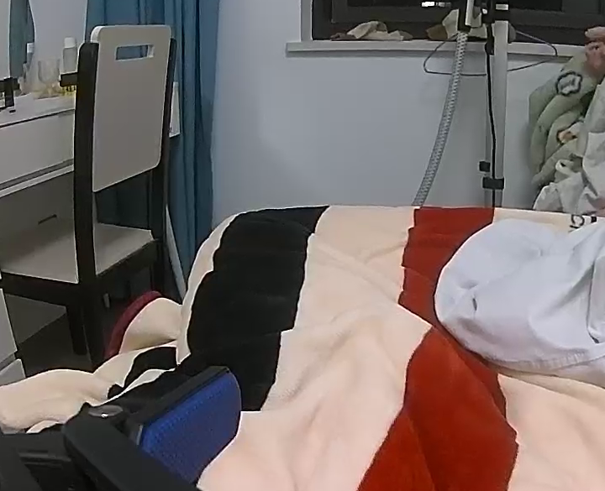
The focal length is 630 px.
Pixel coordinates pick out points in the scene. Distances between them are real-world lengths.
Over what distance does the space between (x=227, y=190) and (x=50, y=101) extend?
729 millimetres

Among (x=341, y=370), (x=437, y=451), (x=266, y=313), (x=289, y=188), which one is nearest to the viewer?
(x=437, y=451)

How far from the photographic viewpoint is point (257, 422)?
36.8 cm

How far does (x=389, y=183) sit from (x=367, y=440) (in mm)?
1603

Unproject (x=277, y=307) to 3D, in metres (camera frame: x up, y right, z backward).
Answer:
(-0.050, -0.021, -0.505)

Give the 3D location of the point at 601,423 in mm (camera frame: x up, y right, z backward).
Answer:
(-123, 195, -374)

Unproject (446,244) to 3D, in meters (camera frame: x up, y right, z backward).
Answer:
(0.001, 0.152, -0.651)

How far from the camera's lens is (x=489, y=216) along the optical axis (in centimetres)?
69.8

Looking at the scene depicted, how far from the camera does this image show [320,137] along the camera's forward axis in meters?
1.958

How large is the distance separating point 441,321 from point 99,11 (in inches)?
73.32

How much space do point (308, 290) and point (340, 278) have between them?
3.5 cm

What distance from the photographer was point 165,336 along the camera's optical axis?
0.566 metres

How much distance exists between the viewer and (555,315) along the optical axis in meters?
0.449

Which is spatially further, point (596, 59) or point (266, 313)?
point (596, 59)

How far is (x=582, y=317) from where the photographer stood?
1.491 feet

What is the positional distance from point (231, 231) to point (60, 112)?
0.952 metres

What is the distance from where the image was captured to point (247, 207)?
2107 millimetres

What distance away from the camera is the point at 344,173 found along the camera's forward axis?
1955 mm

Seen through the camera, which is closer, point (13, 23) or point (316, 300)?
point (316, 300)

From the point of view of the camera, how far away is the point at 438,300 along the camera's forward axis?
552mm

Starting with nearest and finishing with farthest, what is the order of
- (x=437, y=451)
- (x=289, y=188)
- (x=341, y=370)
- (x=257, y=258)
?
(x=437, y=451)
(x=341, y=370)
(x=257, y=258)
(x=289, y=188)

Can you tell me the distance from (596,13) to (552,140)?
566 mm

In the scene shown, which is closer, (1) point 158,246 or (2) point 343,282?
(2) point 343,282
